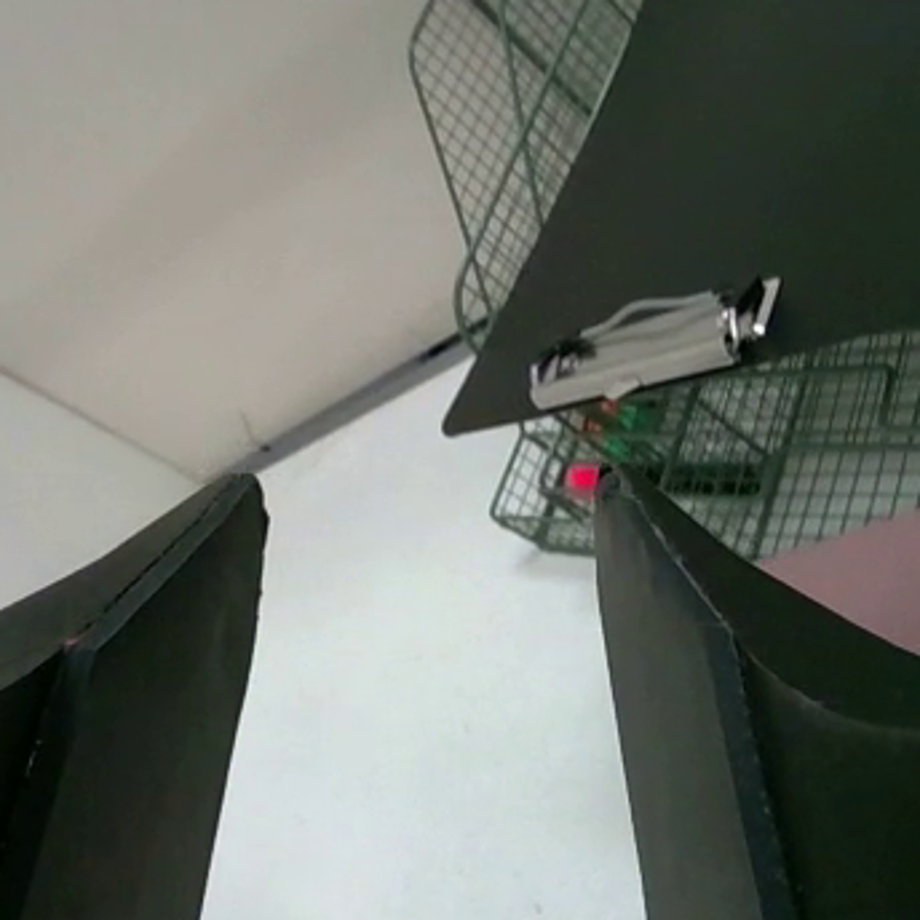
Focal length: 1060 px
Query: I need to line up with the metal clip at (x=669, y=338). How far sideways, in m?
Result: right by 0.067 m
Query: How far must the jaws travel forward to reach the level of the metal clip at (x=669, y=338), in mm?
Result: 126 mm
